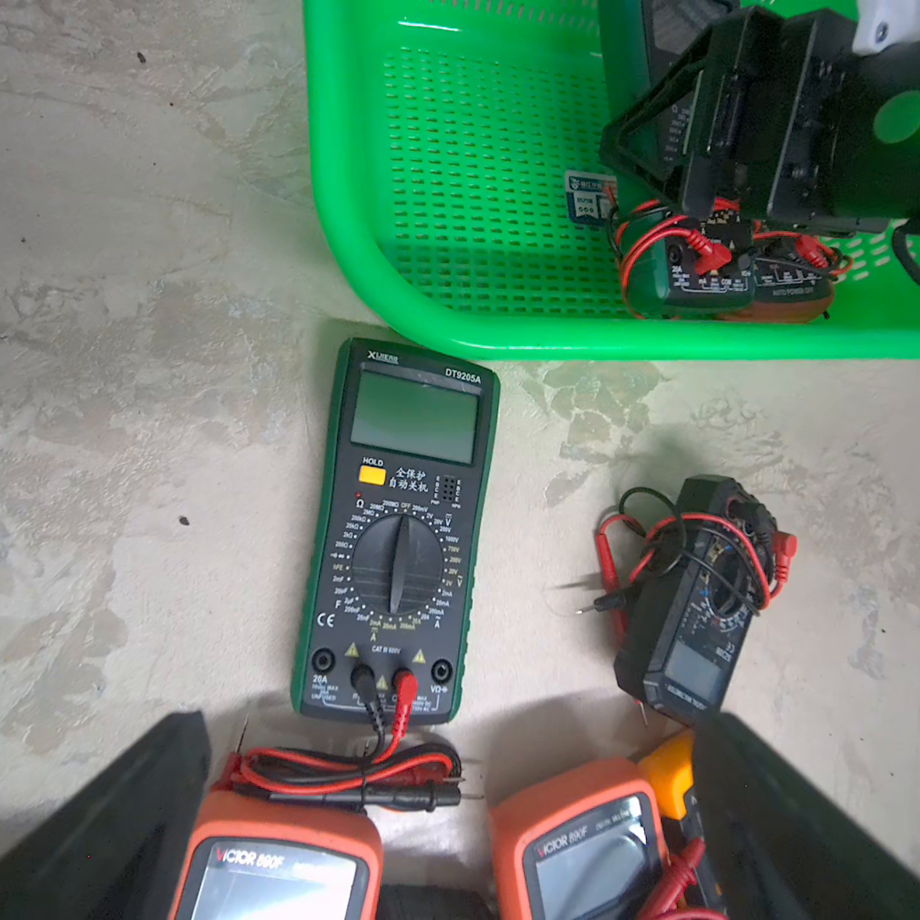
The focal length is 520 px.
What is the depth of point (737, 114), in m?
0.212
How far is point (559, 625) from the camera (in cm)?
28.5
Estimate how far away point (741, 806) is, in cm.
8.1
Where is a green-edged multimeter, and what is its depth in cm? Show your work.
Pixel: (412, 416)
Edge pixels: (319, 524), (475, 546)
Size in pixels = √((475 − 319)² + (546 − 524)²) = 158 px
True size ≈ 7.5 cm
Distance from the camera = focal length × true size / size in pixels = 520 × 7.5 / 158 = 24.7 cm
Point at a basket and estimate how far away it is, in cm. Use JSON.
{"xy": [458, 110], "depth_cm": 31.6}
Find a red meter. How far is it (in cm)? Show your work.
Pixel: (576, 832)
Edge pixels: (493, 854), (661, 833)
Size in pixels = √((661 − 493)² + (854 − 833)²) = 169 px
True size ≈ 7.9 cm
Distance from the camera = focal length × true size / size in pixels = 520 × 7.9 / 169 = 24.3 cm
